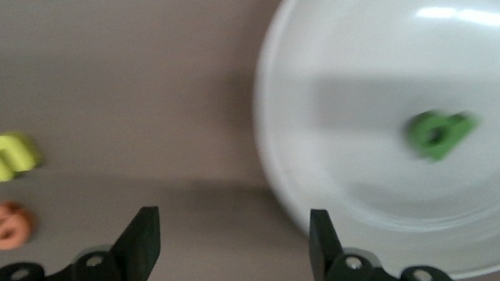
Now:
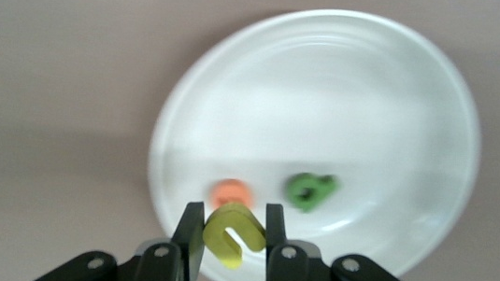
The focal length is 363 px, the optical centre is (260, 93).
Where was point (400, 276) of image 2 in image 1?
out of view
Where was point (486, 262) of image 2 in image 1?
out of view
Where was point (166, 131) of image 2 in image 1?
[271, 55]
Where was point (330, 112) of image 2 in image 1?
[458, 30]
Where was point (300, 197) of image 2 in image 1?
[428, 142]
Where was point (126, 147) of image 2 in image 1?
[214, 94]
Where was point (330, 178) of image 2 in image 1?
[465, 115]
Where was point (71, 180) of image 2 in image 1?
[150, 140]
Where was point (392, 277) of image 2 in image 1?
on the gripper
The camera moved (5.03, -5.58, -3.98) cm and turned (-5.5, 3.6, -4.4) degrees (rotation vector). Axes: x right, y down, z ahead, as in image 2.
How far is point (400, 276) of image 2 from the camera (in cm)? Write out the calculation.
In image 1: out of view, so can't triangulate
Estimated depth ≈ 27.8 cm
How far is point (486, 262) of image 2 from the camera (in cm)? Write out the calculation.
In image 1: out of view, so can't triangulate
Estimated depth ≈ 28.0 cm
